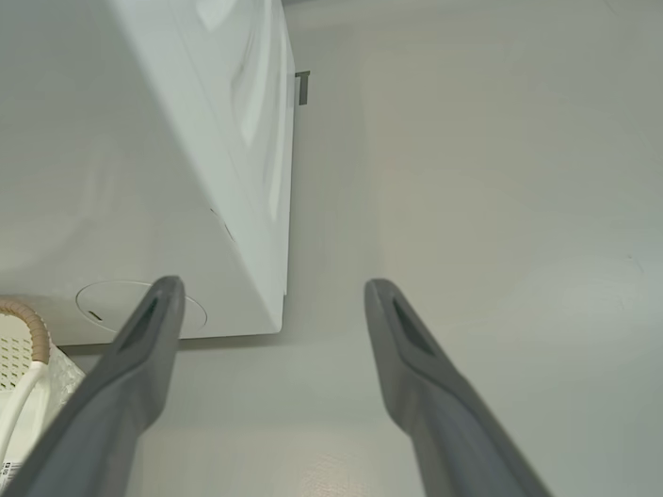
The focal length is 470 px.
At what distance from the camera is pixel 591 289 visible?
18.25 inches

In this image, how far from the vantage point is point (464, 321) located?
45.6cm

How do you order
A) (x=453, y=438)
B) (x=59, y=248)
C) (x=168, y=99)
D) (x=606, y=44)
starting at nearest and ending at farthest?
1. (x=453, y=438)
2. (x=168, y=99)
3. (x=59, y=248)
4. (x=606, y=44)

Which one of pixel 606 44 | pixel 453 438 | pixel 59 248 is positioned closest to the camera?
pixel 453 438

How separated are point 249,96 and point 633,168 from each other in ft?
1.383

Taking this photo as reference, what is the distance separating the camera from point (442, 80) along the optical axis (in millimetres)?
709

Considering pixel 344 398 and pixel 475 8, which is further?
pixel 475 8

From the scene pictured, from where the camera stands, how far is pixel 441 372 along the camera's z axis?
0.088 meters

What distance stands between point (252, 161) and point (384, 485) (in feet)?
0.941

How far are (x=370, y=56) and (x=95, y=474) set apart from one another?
2.640 ft

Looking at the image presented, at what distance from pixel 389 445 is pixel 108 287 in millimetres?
268

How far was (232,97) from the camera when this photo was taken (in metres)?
0.344

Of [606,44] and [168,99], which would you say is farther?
[606,44]

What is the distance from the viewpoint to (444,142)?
2.045ft

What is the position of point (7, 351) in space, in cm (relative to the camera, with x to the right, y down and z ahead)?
(-30.7, 9.6, 38.5)

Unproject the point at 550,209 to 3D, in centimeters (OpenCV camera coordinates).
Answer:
(22.6, -4.0, 53.1)

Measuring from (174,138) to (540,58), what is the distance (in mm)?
623

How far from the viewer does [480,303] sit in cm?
46.7

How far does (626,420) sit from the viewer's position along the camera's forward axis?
1.262ft

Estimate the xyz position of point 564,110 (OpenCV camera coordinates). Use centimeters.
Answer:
(28.1, -16.8, 62.9)

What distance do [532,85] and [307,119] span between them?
30.1 centimetres

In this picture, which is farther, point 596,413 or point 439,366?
point 596,413

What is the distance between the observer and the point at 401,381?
92 mm
